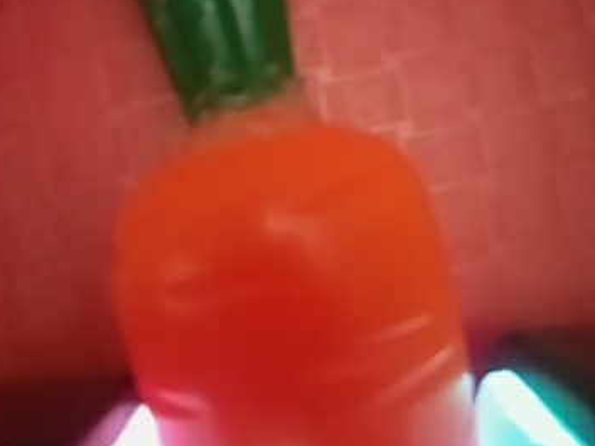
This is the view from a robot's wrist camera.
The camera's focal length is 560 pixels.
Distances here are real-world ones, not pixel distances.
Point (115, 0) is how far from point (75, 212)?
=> 3.1 cm
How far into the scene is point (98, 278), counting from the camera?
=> 7.9 cm
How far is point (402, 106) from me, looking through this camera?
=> 7.6 cm
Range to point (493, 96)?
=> 7.7 cm
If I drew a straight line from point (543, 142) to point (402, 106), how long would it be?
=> 2.1 cm
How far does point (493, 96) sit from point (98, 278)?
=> 6.1 cm
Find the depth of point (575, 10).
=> 7.7 cm
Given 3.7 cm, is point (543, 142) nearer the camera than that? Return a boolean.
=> false
